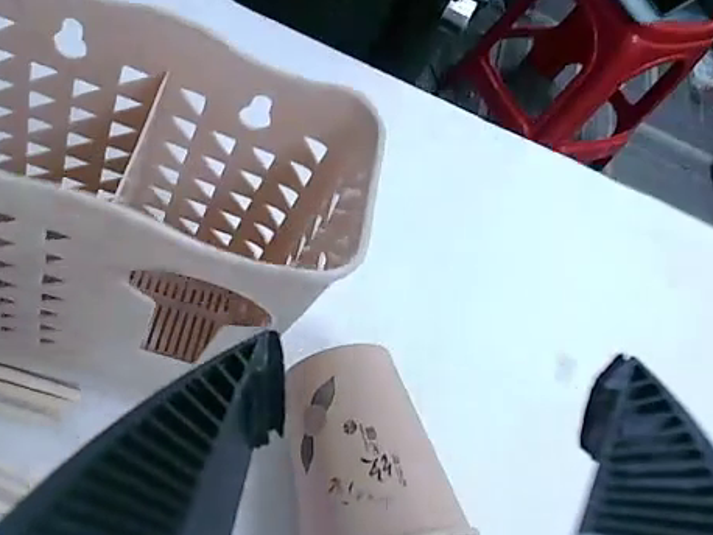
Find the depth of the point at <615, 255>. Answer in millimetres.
476
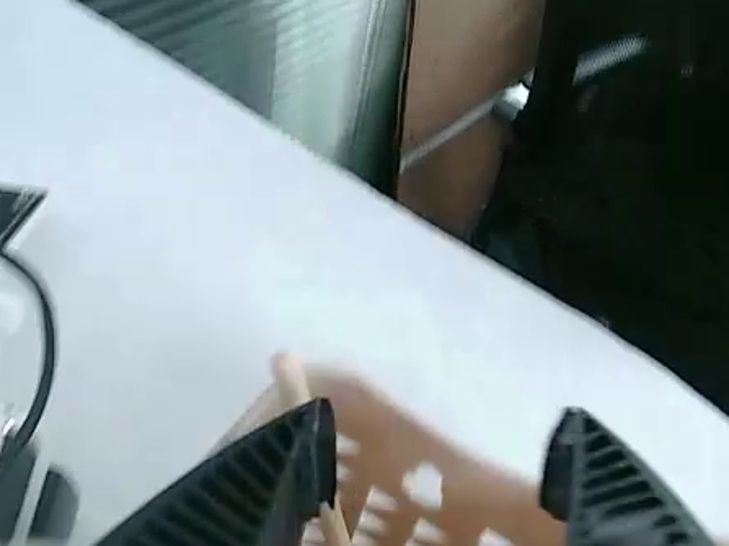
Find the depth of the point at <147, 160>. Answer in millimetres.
465
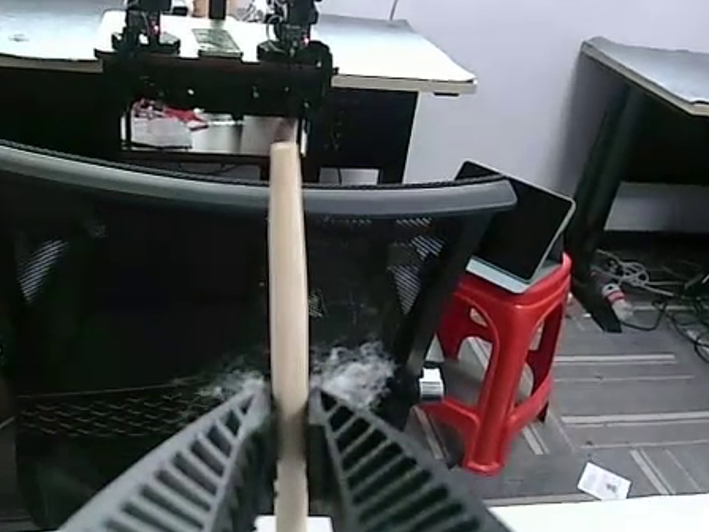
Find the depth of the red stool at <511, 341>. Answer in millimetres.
1464
